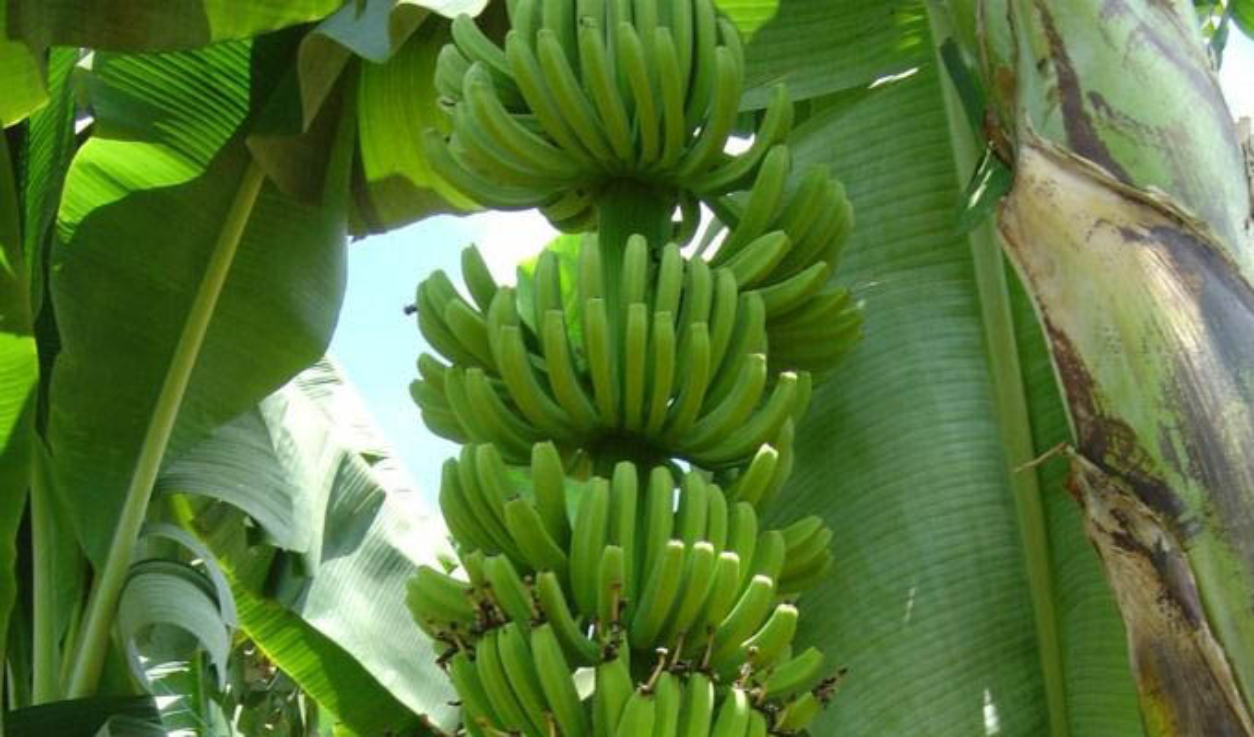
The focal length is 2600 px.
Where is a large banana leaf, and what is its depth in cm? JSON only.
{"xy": [163, 262], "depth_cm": 341.8}
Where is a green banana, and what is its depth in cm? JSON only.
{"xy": [640, 89], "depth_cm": 233.3}
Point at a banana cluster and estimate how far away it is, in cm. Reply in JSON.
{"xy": [633, 352], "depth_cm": 220.1}
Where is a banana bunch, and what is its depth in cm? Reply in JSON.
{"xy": [627, 551], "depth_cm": 214.7}
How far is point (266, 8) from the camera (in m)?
3.122
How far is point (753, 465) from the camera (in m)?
2.249
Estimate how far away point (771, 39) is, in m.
2.744
